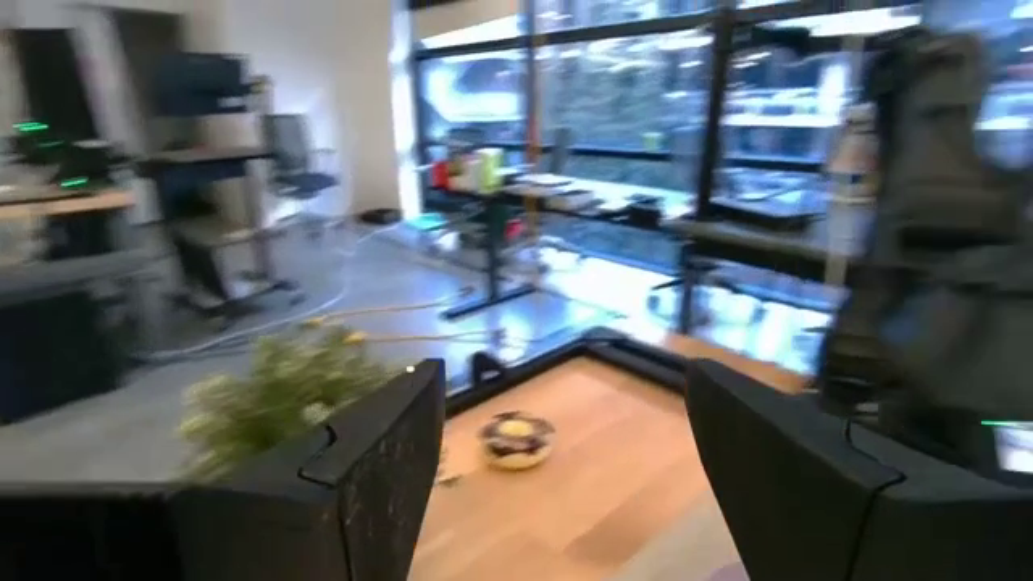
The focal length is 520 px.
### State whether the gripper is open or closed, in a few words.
The gripper is open.

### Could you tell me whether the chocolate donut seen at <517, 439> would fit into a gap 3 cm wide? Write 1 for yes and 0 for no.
0

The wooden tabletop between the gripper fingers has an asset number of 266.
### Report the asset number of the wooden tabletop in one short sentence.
The wooden tabletop's asset number is 266.

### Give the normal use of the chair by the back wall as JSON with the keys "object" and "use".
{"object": "chair", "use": "sitting on"}

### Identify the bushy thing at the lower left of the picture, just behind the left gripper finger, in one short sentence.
It is a leafy green plant with pale, flower-like tips.

